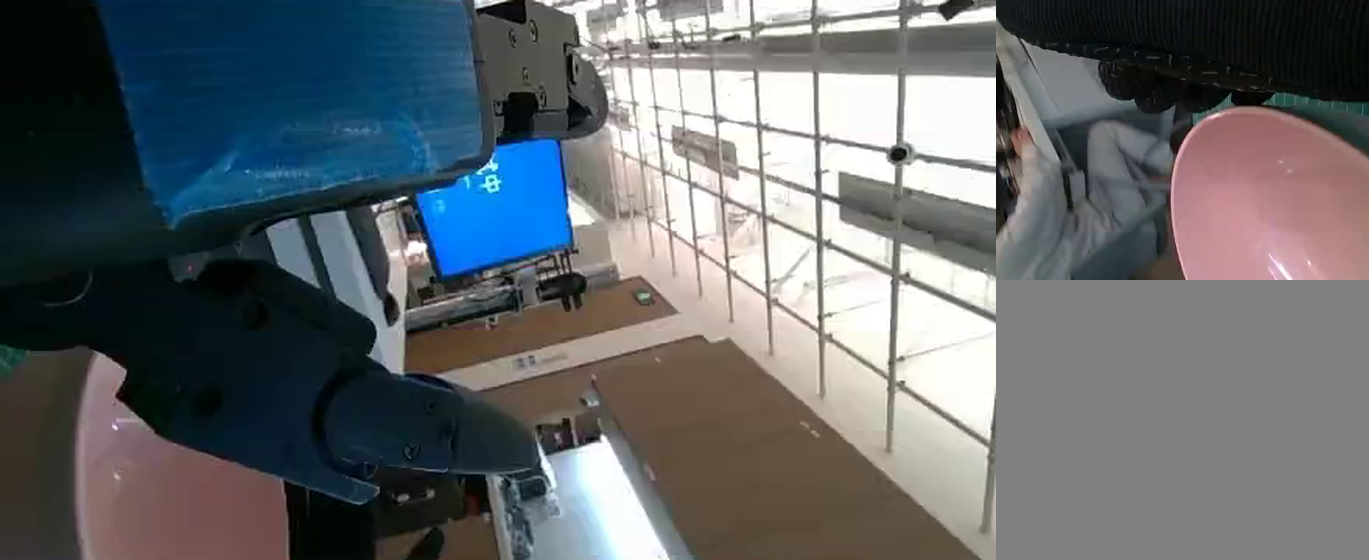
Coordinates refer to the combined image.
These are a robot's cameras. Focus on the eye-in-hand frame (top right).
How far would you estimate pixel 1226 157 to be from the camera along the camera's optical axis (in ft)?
0.466

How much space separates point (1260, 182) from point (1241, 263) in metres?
0.046

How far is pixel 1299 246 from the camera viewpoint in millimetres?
167

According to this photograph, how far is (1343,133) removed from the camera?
78mm

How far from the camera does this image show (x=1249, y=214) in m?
0.167

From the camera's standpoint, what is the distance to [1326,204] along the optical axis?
148 mm

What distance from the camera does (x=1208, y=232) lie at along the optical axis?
0.167m

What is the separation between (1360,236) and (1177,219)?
0.244ft

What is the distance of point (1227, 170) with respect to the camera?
0.150m

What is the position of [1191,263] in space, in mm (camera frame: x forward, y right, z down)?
(170, 4, 60)

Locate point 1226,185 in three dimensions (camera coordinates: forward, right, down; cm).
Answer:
(15.8, 1.9, 2.0)

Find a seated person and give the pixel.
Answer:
[1030,245]

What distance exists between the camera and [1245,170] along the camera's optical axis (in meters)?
0.150
